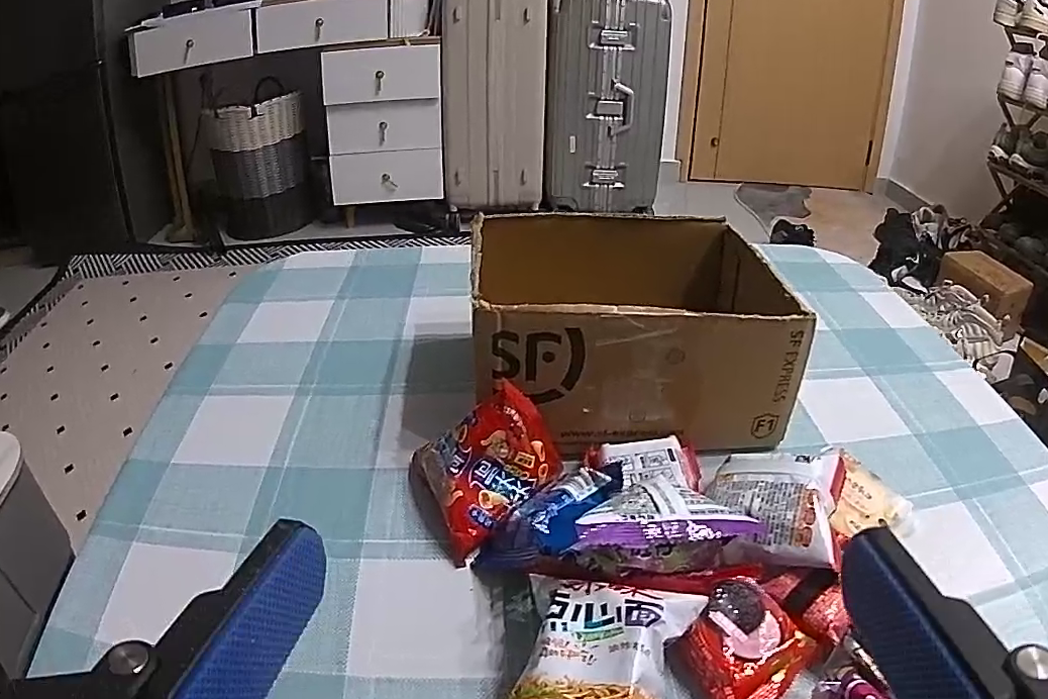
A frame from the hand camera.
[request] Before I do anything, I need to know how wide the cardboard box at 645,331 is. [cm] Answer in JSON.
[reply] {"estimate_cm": 23.4}
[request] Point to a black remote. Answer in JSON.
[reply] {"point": null}
